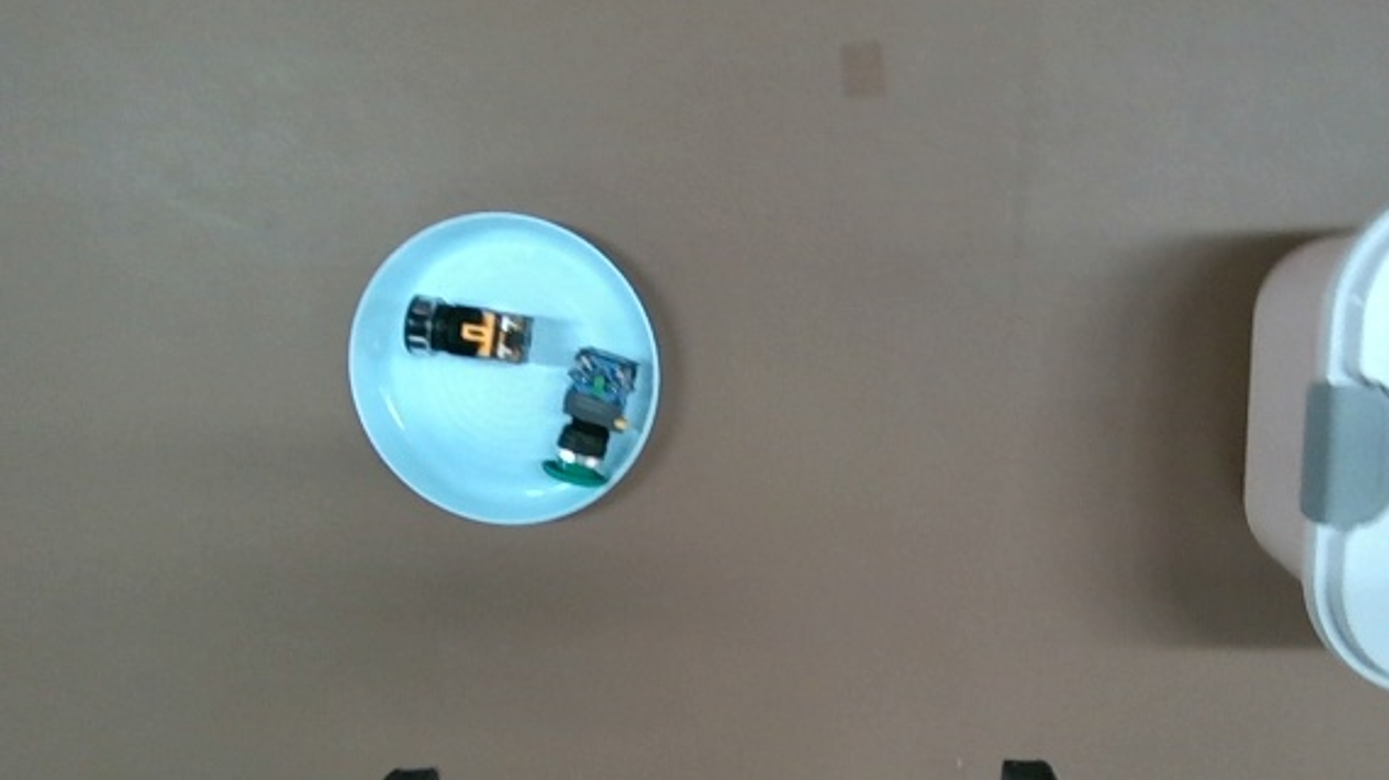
**Question:** Swinging the camera right or left would put the light blue plate at 427,469 farther from the centre of view. Which is it?
**Answer:** right

**Question:** Would swinging the camera right bring the light blue plate at 427,469 closer to the middle of the image?
**Answer:** no

